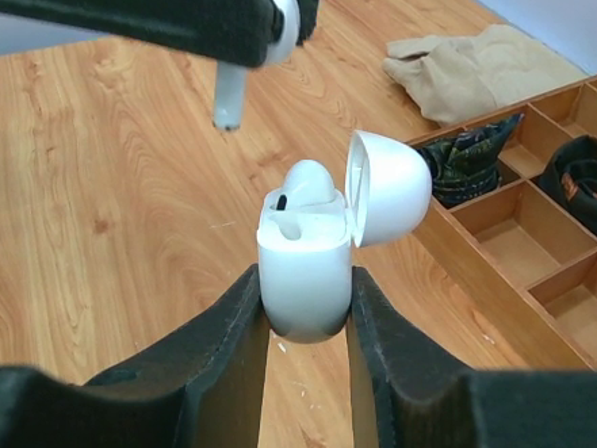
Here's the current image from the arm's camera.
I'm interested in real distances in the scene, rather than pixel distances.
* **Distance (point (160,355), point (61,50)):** 69 centimetres.
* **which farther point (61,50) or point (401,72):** Point (61,50).
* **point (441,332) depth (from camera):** 39 centimetres.
